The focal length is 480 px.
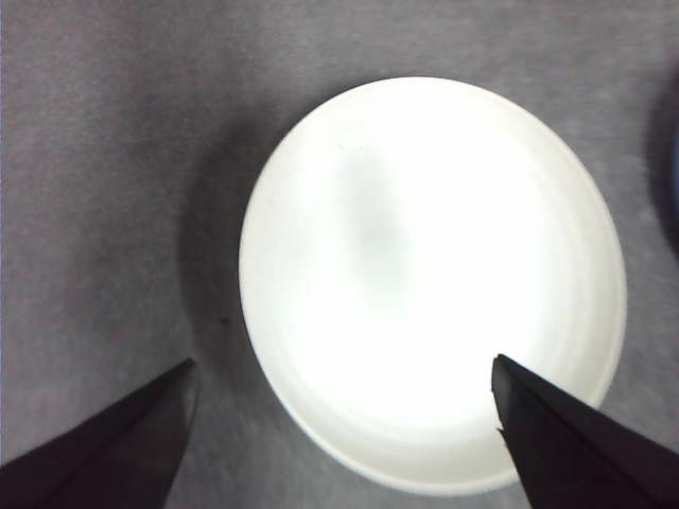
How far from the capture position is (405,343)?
0.25m

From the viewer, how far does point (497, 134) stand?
27.1 cm

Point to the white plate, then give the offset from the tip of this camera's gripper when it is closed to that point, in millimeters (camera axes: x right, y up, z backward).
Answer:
(430, 280), offset (44, 16, -139)

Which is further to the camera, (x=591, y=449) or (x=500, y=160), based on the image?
(x=500, y=160)

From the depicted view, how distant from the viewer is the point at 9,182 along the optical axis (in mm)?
228

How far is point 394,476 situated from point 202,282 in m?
0.13

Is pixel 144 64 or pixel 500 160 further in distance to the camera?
pixel 500 160

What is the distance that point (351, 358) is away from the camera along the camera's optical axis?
244 millimetres

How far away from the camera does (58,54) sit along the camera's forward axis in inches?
9.58

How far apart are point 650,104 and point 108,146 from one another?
1.089 feet

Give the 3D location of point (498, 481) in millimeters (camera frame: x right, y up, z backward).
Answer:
(69, -104, -223)

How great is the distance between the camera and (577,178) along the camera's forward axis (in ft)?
0.88

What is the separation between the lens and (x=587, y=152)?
0.992ft

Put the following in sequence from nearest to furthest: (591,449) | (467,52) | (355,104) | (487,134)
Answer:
(591,449)
(355,104)
(487,134)
(467,52)

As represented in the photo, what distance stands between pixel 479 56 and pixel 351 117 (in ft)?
0.34

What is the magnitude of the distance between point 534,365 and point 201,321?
0.17 metres

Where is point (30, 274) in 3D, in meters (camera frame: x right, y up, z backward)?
(-0.146, -0.009, -0.223)

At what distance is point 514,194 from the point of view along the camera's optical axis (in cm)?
27.6
